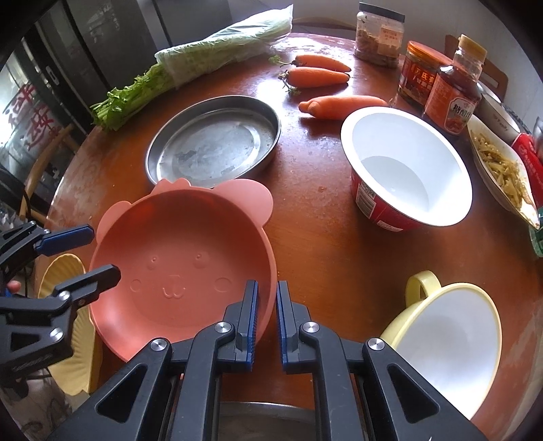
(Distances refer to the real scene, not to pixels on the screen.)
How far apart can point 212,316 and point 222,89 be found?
29.7 centimetres

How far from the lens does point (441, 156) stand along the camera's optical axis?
0.394ft

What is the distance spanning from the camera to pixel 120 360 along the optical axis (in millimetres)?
122

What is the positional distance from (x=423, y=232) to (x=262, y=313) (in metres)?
0.15

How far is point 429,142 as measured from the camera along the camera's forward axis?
0.13 m

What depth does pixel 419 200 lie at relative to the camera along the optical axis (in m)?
0.15

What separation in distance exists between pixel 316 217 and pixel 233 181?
0.222 ft

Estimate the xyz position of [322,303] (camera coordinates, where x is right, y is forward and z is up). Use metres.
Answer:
(0.037, 0.133, -0.048)

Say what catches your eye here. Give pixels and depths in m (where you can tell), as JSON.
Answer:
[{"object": "yellow mug", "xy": [451, 339]}, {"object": "pink bear-faced plate", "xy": [176, 271], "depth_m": 0.145}, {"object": "instant-noodle cup", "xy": [403, 169], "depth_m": 0.159}, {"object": "steel pan", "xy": [213, 142], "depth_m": 0.202}]

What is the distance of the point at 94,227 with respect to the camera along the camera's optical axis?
0.18 metres

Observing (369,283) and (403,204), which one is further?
(369,283)

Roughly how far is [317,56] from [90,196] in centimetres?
38.4

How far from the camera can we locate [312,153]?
0.18m

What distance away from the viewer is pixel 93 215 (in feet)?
0.62

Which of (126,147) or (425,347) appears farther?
(126,147)

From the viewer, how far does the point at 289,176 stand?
17.5 centimetres

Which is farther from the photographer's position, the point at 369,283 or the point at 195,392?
the point at 369,283

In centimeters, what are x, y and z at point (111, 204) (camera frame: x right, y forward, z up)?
(-17.9, 19.0, 3.2)
